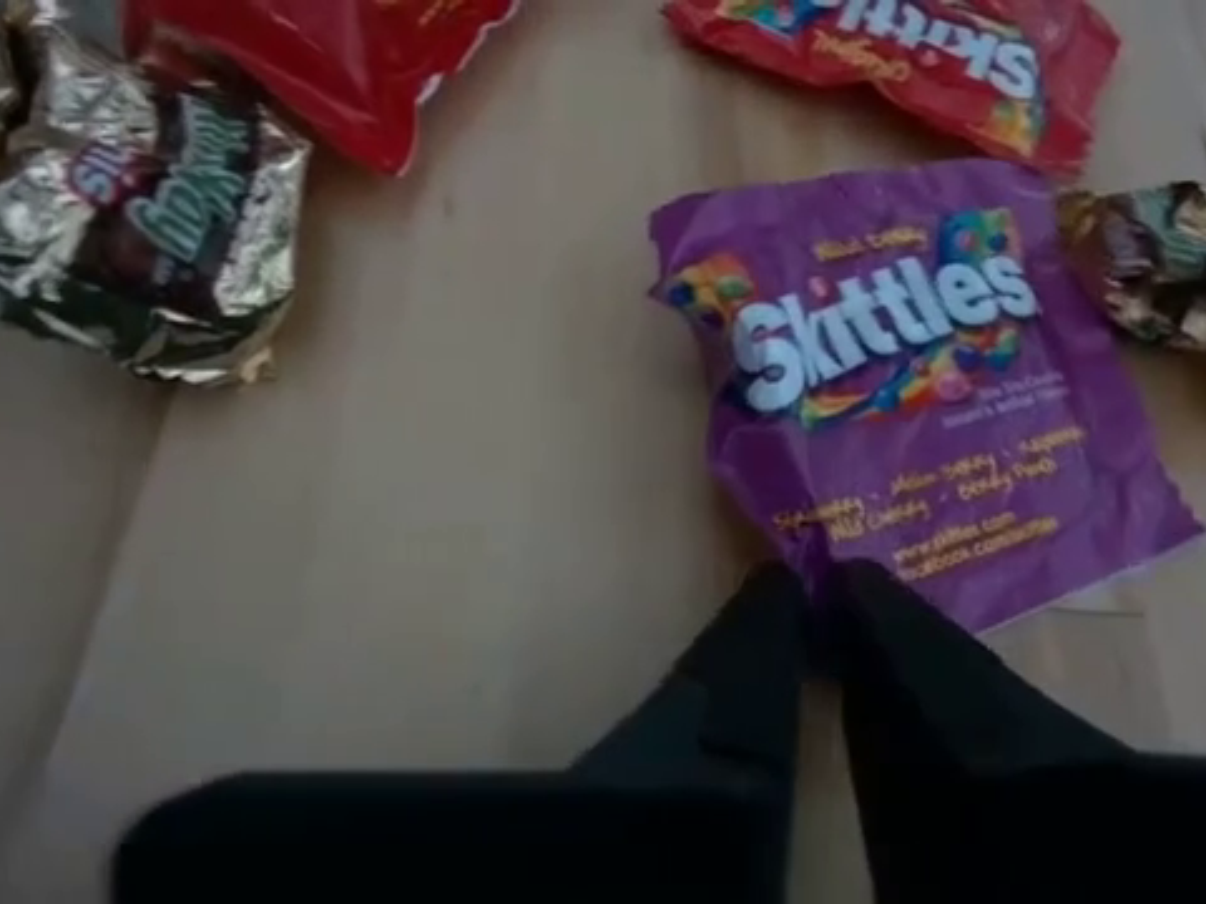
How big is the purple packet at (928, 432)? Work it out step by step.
Real span ≈ 7.0 cm
Edge pixels: (819, 178), (1009, 618)
Apparent span = √((1009 - 819)² + (618 - 178)²) = 479 px
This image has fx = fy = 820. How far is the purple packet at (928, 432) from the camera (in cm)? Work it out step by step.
Depth = focal length · real span / apparent span = 820 · 7.0 / 479 = 12.0 cm
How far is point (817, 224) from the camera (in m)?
0.121
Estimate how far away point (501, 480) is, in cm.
10.9
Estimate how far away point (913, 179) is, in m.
0.129
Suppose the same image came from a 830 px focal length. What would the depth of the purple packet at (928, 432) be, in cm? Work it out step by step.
Depth = focal length · real span / apparent span = 830 · 7.0 / 479 = 12.1 cm
